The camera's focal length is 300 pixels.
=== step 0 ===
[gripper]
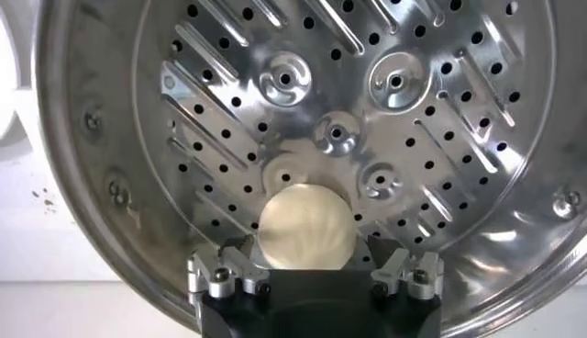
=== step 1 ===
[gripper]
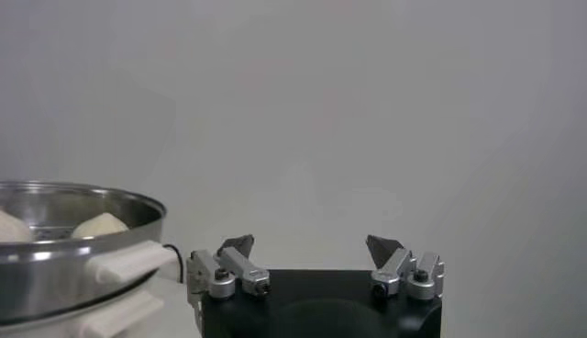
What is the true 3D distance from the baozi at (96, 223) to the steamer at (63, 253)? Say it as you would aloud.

Sixteen centimetres.

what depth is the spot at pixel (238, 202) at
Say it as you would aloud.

Sixty-four centimetres.

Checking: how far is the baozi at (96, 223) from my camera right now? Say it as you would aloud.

Forty-two centimetres.

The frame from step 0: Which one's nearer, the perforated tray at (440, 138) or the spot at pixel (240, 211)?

The perforated tray at (440, 138).

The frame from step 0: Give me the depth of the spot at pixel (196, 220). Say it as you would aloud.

Twenty-five centimetres.

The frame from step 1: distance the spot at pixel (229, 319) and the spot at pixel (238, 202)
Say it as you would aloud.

Fifty-two centimetres.

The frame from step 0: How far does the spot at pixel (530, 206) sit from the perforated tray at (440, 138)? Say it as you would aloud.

Eight centimetres.

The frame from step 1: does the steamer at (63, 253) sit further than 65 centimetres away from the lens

Nope.

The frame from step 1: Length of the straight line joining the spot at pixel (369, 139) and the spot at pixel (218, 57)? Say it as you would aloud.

Thirty-seven centimetres.

